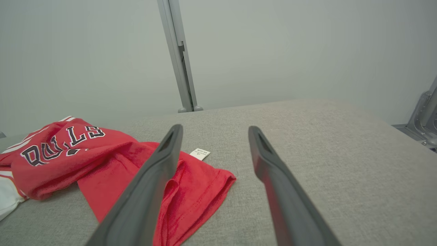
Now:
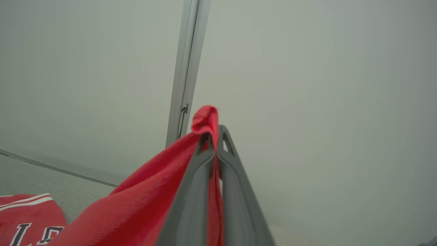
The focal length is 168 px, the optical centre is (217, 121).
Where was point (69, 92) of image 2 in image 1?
[91, 71]
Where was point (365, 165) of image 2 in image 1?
[363, 34]
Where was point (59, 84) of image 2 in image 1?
[80, 68]
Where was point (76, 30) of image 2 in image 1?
[75, 12]
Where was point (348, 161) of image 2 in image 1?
[346, 36]
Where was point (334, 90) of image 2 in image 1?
out of view
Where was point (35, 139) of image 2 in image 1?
hidden
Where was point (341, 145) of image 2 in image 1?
[334, 22]
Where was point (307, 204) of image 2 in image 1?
[323, 93]
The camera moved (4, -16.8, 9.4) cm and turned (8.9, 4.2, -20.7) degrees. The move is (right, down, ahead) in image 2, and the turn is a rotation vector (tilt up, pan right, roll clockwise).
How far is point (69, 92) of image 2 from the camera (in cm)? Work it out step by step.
Same point in image 1: (91, 71)
Lens distortion: too large to triangulate
Depth ≈ 53.9 cm
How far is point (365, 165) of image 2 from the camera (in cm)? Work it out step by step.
Same point in image 1: (363, 34)
Lens distortion: too large to triangulate
Depth ≈ 53.3 cm
